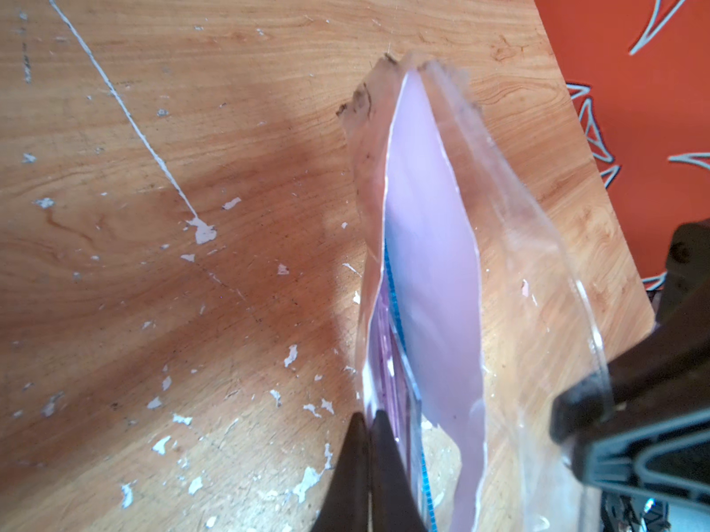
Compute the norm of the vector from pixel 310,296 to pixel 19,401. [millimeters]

Looks like 119 mm.

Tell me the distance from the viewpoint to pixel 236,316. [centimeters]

About 15.7 cm from the camera.

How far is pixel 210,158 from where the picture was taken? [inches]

About 6.4 in from the camera.

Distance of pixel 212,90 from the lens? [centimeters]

16.9 cm or so.

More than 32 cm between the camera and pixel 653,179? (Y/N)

Y

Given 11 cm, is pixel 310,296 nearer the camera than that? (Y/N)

N

